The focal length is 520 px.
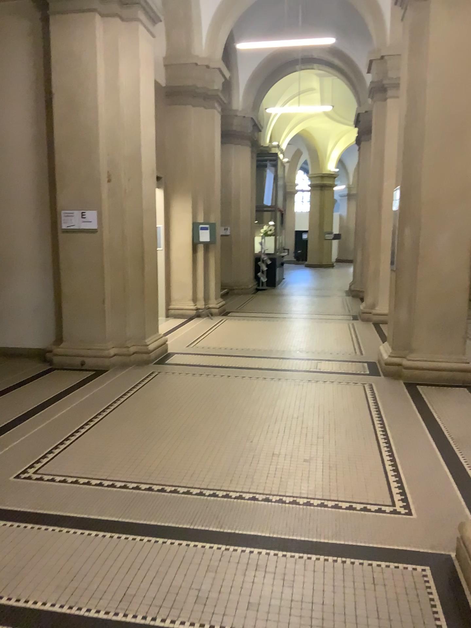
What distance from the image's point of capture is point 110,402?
468 cm

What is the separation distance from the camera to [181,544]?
256 centimetres

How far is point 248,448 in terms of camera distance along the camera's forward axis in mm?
3723

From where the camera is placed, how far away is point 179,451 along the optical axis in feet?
12.0

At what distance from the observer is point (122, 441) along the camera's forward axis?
3.82 metres

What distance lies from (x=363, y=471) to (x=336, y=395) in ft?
5.09

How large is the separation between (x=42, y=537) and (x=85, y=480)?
562 millimetres

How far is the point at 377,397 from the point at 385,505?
1.97 metres

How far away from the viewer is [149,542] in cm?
258

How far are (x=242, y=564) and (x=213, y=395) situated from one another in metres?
2.56

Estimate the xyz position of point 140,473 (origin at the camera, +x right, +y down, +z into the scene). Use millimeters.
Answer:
(-601, 1056, 3311)

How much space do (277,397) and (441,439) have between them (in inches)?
59.0

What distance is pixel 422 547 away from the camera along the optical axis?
256 centimetres

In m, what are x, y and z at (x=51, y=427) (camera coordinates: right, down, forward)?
(-1.43, 0.93, 4.07)

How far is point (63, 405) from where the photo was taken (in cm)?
457

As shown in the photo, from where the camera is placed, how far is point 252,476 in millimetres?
3301

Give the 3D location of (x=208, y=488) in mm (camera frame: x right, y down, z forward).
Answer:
(-156, 1089, 3137)

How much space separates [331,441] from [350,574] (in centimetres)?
153
